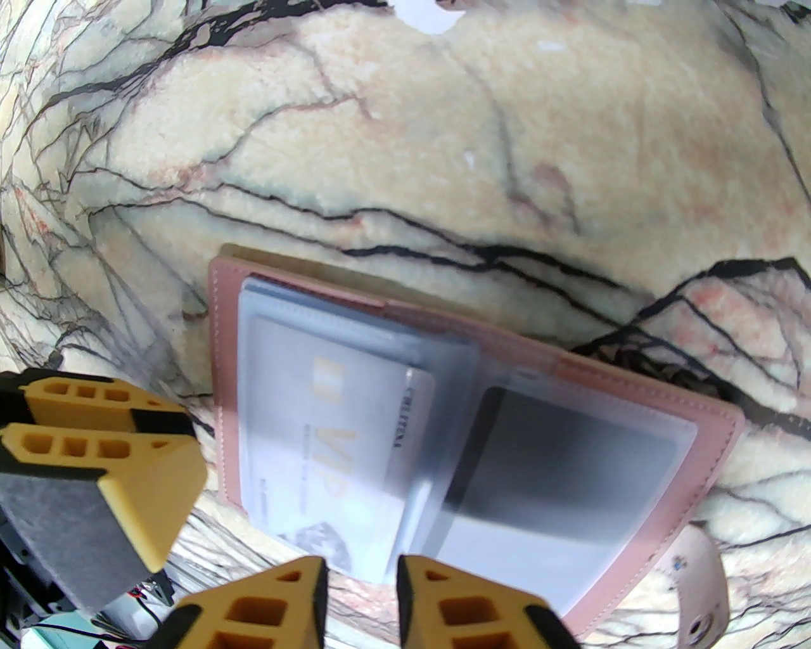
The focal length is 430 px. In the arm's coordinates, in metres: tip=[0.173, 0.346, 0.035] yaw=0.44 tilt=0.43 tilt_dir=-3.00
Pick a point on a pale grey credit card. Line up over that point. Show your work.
Pale grey credit card: pixel (328, 431)
Spot straight below the gripper: (408, 484)
Gap right in the picture ≈ -0.024 m
Gap up in the picture ≈ 0.011 m
Picture right, in the arm's axes = (cos(yaw), sin(yaw)) = (cos(0.44), sin(0.44)) = (0.905, 0.426)
Picture up, in the arm's axes = (-sin(yaw), cos(yaw)) = (-0.426, 0.905)
Move = gap right · picture right + gap up · picture up = -0.024 · (0.905, 0.426) + 0.011 · (-0.426, 0.905) = (-0.026, 0.000) m
New position = tip + move = (0.173, 0.346) + (-0.026, 0.000) = (0.147, 0.346) m
Distance to move = √((-0.026)² + 0.000²) = 0.026 m
Lined up before moving (within 0.02 m)? 0.026 ≥ 0.02, so no
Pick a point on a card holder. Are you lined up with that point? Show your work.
Card holder: pixel (709, 436)
Spot straight below the gripper: (408, 484)
Gap right in the picture ≈ 0.079 m
Gap up in the picture ≈ 0.025 m
Picture right, in the arm's axes = (cos(yaw), sin(yaw)) = (cos(0.44), sin(0.44)) = (0.905, 0.426)
Picture up, in the arm's axes = (-sin(yaw), cos(yaw)) = (-0.426, 0.905)
Move = gap right · picture right + gap up · picture up = 0.079 · (0.905, 0.426) + 0.025 · (-0.426, 0.905) = (0.061, 0.056) m
New position = tip + move = (0.173, 0.346) + (0.061, 0.056) = (0.234, 0.402) m
Distance to move = √(0.061² + 0.056²) = 0.083 m
Lined up (within 0.02 m)? 0.083 ≥ 0.02, so no
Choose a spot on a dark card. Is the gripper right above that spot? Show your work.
Dark card: pixel (558, 455)
Spot straight below the gripper: (408, 484)
Gap right in the picture ≈ 0.037 m
Gap up in the picture ≈ 0.016 m
Picture right, in the arm's axes = (cos(yaw), sin(yaw)) = (cos(0.44), sin(0.44)) = (0.905, 0.426)
Picture up, in the arm's axes = (-sin(yaw), cos(yaw)) = (-0.426, 0.905)
Move = gap right · picture right + gap up · picture up = 0.037 · (0.905, 0.426) + 0.016 · (-0.426, 0.905) = (0.027, 0.030) m
New position = tip + move = (0.173, 0.346) + (0.027, 0.030) = (0.200, 0.376) m
Distance to move = √(0.027² + 0.030²) = 0.040 m
Lined up (within 0.02 m)? 0.040 ≥ 0.02, so no
